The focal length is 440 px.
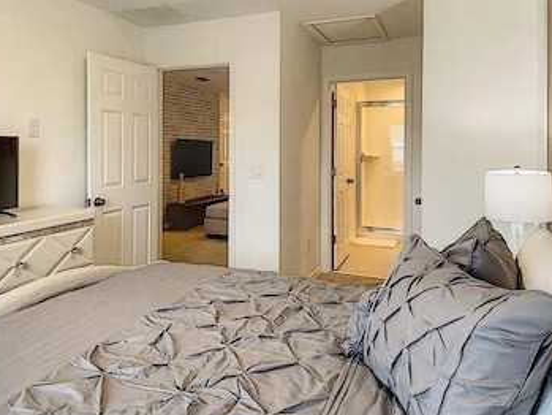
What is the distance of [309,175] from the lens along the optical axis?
472cm

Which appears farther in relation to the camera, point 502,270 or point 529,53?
point 529,53

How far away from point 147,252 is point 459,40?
3175 millimetres

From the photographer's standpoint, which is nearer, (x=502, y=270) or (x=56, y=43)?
(x=502, y=270)

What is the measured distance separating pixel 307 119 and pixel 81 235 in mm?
2560

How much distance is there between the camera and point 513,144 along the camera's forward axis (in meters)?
3.20

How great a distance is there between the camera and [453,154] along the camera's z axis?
335cm

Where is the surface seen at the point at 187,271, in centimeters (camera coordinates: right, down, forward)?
(-46, 32, 231)

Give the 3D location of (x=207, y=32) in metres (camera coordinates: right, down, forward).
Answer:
(-0.63, -1.61, 3.94)

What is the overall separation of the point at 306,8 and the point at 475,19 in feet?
4.35

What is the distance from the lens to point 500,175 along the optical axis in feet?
7.33

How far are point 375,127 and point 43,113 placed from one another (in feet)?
18.8

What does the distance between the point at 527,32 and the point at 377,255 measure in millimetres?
3606

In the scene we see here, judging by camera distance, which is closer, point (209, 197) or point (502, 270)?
point (502, 270)

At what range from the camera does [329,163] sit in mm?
5075

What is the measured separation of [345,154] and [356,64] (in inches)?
55.1

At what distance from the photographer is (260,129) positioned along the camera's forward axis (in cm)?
384

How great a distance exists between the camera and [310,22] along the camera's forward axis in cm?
406

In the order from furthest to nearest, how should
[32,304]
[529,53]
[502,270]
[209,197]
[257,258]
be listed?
[209,197]
[257,258]
[529,53]
[32,304]
[502,270]

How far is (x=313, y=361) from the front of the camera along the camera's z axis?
54.4 inches

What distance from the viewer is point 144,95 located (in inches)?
157

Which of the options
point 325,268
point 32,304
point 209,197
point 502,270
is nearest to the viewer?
point 502,270

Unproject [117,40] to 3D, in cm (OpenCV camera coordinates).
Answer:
(-143, -151, 384)
